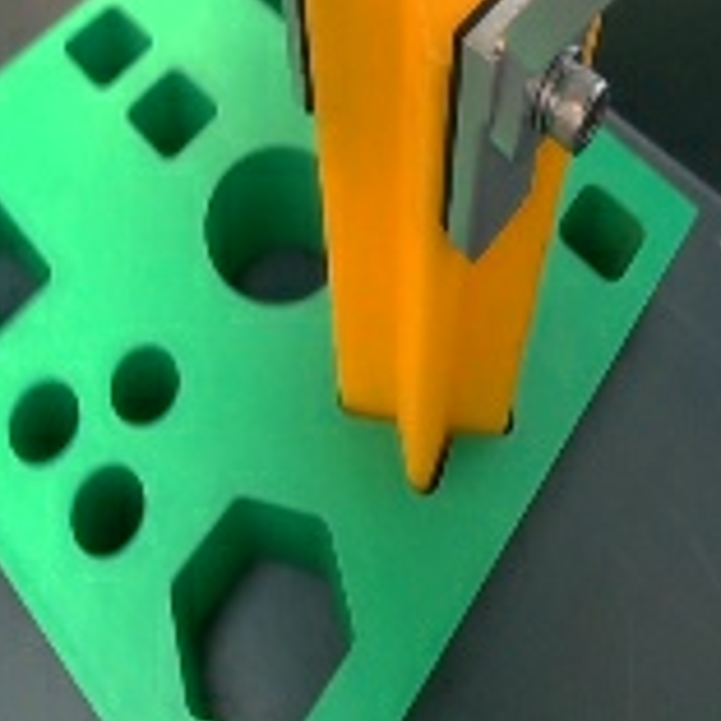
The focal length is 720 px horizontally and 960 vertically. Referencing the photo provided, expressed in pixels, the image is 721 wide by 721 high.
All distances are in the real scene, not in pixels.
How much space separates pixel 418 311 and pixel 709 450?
0.18 m

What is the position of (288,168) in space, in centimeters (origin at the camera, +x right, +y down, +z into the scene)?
(-2.8, -5.7, 27.9)

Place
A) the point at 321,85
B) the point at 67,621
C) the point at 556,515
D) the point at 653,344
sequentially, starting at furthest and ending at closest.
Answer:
the point at 653,344 > the point at 556,515 > the point at 67,621 > the point at 321,85

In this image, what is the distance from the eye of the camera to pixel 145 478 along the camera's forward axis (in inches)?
8.83

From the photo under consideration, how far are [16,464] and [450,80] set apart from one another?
17.0 cm

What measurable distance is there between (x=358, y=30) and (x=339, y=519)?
0.12 metres

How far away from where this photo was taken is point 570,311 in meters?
0.25

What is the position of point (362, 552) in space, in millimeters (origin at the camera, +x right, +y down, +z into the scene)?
(1, 43, 219)

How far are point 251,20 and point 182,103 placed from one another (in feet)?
0.13

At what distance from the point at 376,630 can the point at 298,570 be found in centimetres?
6.0

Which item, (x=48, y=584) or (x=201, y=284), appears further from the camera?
(x=201, y=284)

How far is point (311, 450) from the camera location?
23.0 cm

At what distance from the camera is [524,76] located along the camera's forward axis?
0.353 feet

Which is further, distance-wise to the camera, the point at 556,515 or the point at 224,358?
the point at 556,515

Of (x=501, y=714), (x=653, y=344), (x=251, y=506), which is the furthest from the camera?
(x=653, y=344)

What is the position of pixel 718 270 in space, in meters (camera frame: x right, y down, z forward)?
(0.161, -0.030, 0.319)

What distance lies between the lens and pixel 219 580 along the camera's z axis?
24.6 cm

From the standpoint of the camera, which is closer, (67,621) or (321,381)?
(67,621)

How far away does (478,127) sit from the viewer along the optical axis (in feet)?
0.39

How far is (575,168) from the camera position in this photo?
277 mm

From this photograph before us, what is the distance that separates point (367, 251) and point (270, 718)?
5.43 inches

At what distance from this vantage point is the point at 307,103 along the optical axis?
150mm

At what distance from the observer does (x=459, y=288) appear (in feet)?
0.54
